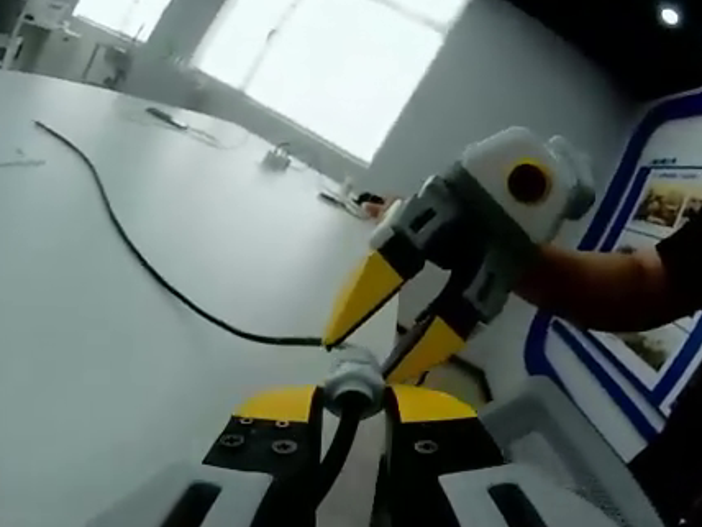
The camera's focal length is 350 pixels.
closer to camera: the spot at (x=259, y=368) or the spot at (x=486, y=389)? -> the spot at (x=259, y=368)
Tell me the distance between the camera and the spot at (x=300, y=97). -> around 2.3 m
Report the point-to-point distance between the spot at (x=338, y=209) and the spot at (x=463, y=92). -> around 1.5 m
